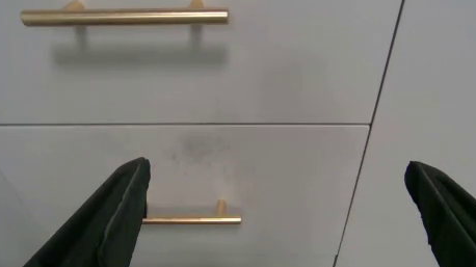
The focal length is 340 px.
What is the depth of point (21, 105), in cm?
30.8
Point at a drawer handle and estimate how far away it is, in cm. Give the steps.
Location: (73, 16)
Edges: (21, 14), (228, 10)
Span in the image = sqrt((228 - 21)^2 + (14 - 10)^2) = 207 px
True span: about 14.1 cm
Distance from the camera = focal length * true span / span in the image = 340 * 14.1 / 207 = 23.2 cm
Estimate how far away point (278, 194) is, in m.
0.403
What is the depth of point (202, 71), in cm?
28.8
